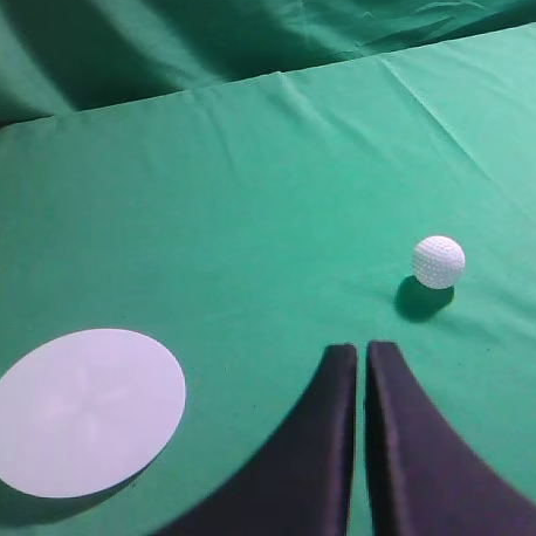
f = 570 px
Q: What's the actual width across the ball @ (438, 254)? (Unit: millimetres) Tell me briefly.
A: The estimated width of the ball @ (438, 254) is 38 millimetres.
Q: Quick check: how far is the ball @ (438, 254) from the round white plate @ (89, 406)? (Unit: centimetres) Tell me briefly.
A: The ball @ (438, 254) and the round white plate @ (89, 406) sit about 25.3 centimetres from each other.
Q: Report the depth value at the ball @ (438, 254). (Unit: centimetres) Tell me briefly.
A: The distance between the lens and the ball @ (438, 254) is 41.8 centimetres.
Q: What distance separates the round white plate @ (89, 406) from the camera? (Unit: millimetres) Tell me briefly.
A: The round white plate @ (89, 406) has a depth from the camera of 368 millimetres.
